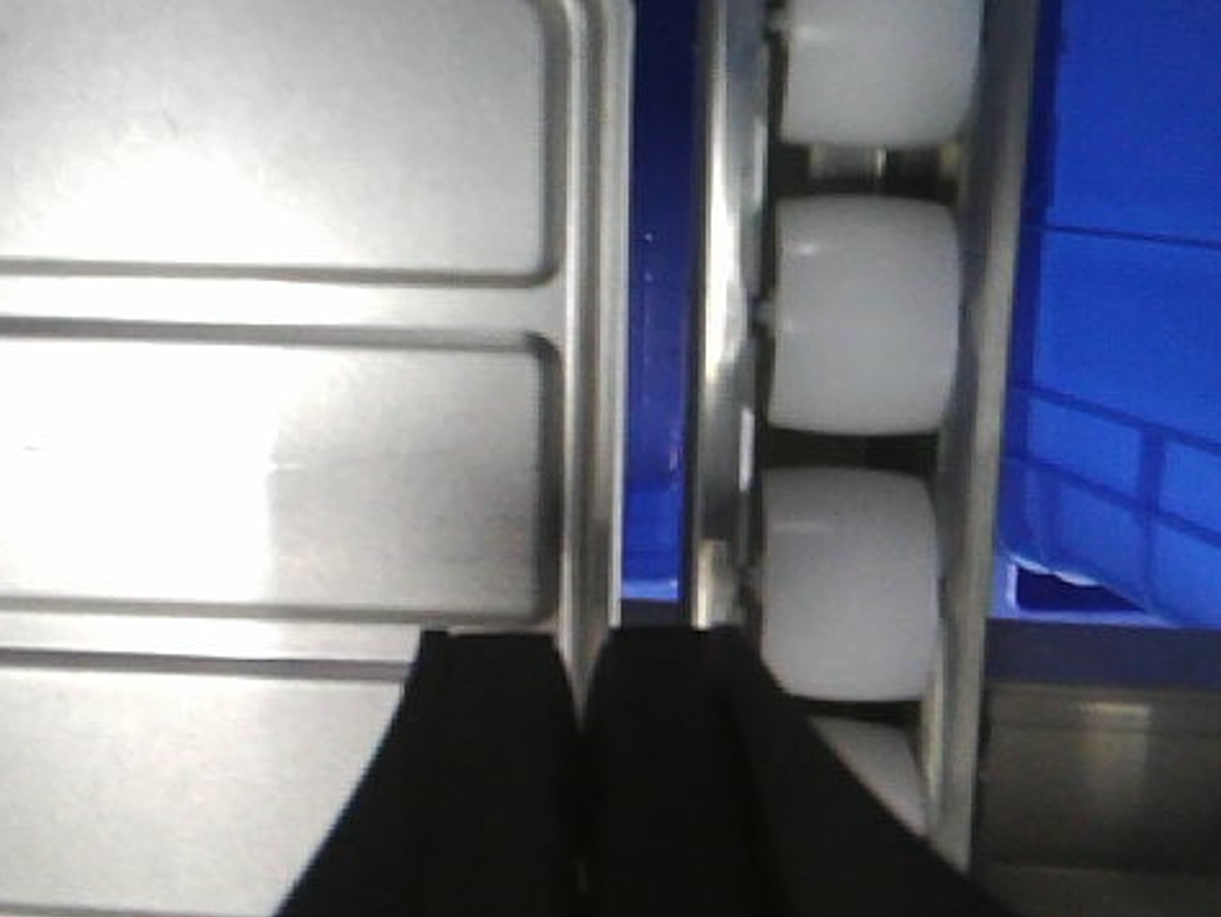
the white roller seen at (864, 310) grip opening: 0.9 in
